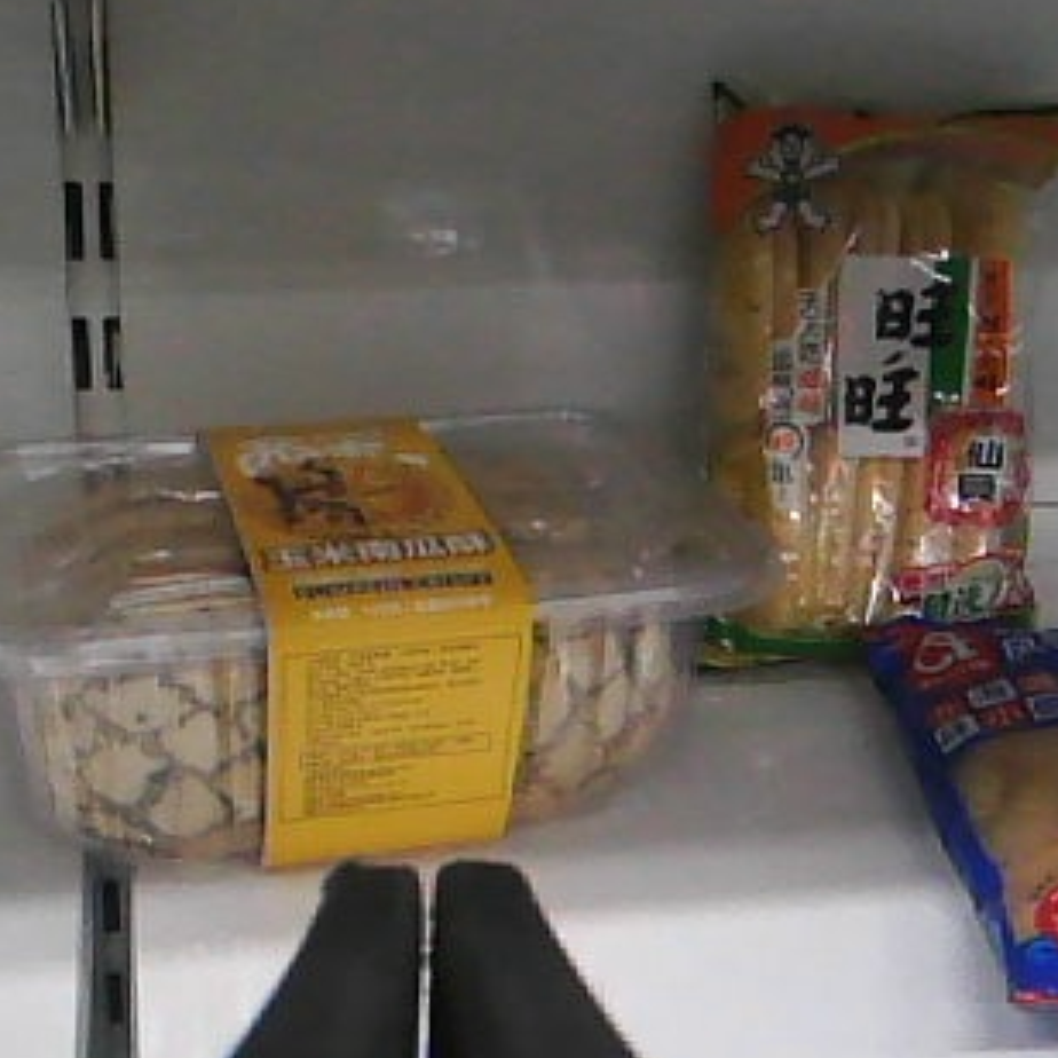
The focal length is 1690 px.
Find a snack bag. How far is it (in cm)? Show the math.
Pixel: (867, 231)
Edge pixels: (870, 622), (891, 114)
Span in the image = √((891 - 870)² + (622 - 114)²) = 508 px
Actual span ≈ 18.2 cm
Depth = focal length × actual span / span in the image = 1690 × 18.2 / 508 = 60.5 cm
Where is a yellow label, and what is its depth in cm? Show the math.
Pixel: (396, 592)
Edge pixels: (269, 646), (531, 608)
Span in the image = √((531 - 269)² + (646 - 608)²) = 265 px
Actual span ≈ 7.4 cm
Depth = focal length × actual span / span in the image = 1690 × 7.4 / 265 = 47.2 cm
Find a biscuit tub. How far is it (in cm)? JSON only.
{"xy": [135, 661], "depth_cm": 45.0}
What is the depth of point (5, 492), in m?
0.533
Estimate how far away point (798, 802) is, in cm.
52.9
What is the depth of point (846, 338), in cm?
60.3
